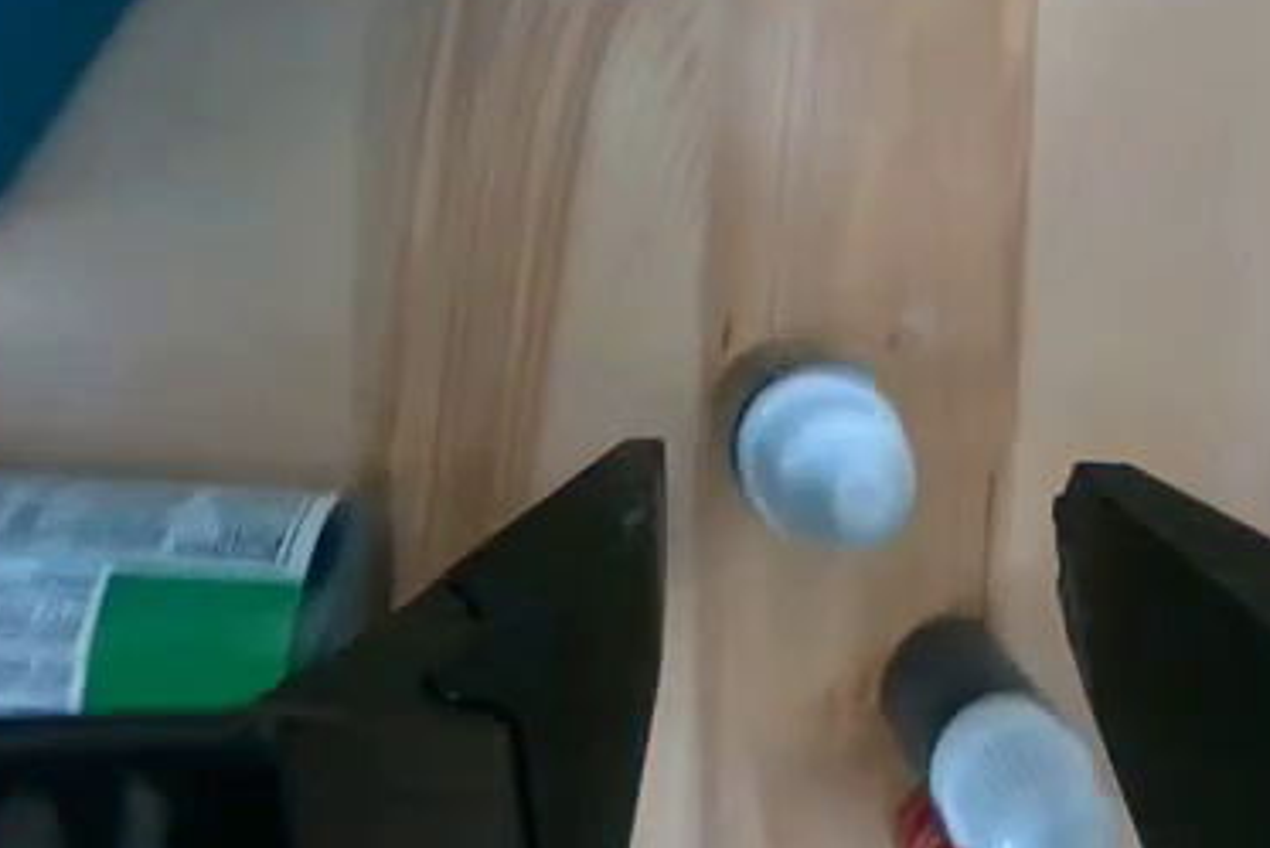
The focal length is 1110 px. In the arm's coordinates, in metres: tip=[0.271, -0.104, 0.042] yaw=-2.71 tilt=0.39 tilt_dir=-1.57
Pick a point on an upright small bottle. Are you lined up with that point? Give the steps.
Upright small bottle: pixel (818, 447)
Where the gripper would land: (844, 474)
Gap right in the image ≈ -0.003 m
Gap up in the image ≈ 0.003 m
Image right, in the arm's axes = (cos(yaw), sin(yaw)) = (cos(-2.71), sin(-2.71)) = (-0.908, -0.418)
Image up, in the arm's axes = (-sin(yaw), cos(yaw)) = (0.418, -0.908)
Move = gap right · image right + gap up · image up = -0.003 · (-0.908, -0.418) + 0.003 · (0.418, -0.908) = (0.004, -0.001) m
New position = tip + move = (0.271, -0.104) + (0.004, -0.001) = (0.275, -0.105) m
Length of the move = √(0.004² + (-0.001)²) = 0.004 m
Lined up (within 0.02 m)? 0.004 < 0.02, so yes
